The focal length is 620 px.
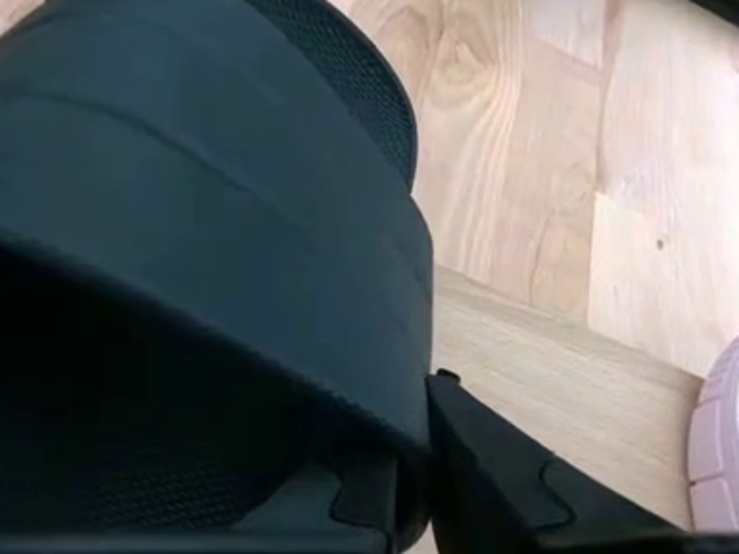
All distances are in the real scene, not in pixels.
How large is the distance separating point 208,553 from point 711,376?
0.20 meters

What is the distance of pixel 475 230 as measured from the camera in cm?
26.2

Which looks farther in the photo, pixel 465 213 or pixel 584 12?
pixel 584 12

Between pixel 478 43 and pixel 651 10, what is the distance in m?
0.16

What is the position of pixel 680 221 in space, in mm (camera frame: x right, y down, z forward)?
(154, -27, 315)

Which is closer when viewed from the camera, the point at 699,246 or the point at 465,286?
the point at 465,286

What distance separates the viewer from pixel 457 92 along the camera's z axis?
299mm

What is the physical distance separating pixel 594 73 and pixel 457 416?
313mm

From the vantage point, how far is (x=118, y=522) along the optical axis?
11.4 centimetres

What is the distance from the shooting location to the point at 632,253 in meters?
0.29

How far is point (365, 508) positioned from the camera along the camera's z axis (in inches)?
2.38

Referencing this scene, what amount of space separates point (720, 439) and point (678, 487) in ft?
0.06

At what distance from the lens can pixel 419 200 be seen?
0.26 meters

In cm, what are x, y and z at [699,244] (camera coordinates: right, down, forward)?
(16.3, -1.6, 31.2)

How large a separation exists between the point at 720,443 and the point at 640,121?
21.7cm

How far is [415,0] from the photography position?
12.65 inches

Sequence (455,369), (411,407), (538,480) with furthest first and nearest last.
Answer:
(455,369)
(411,407)
(538,480)

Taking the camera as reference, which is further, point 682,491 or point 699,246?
point 699,246

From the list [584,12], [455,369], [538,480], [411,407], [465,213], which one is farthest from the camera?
[584,12]

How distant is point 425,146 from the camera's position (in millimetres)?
274

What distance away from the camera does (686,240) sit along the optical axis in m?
0.31

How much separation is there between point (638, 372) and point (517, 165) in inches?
4.91

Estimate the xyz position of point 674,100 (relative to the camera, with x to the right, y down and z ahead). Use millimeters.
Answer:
(175, -101, 365)
